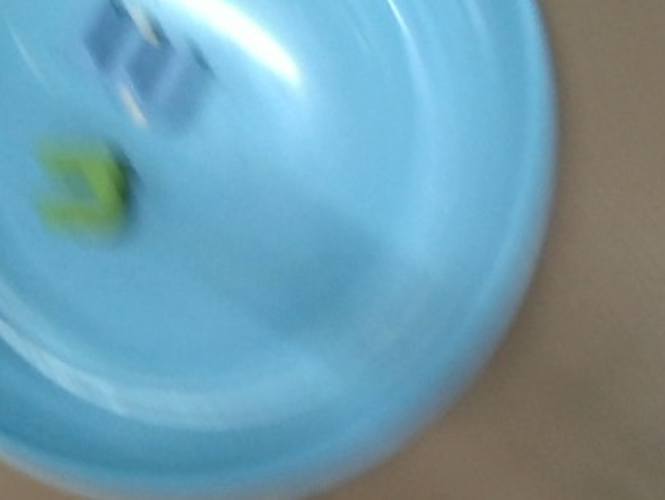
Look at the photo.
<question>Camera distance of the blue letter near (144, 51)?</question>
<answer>20.9 cm.</answer>
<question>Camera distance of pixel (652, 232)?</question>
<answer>20.5 cm.</answer>
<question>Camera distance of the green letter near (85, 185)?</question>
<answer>21.6 cm.</answer>
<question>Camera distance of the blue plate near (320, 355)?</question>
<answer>21.2 cm.</answer>
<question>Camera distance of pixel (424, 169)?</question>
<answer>20.2 cm.</answer>
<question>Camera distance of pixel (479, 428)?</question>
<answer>21.8 cm.</answer>
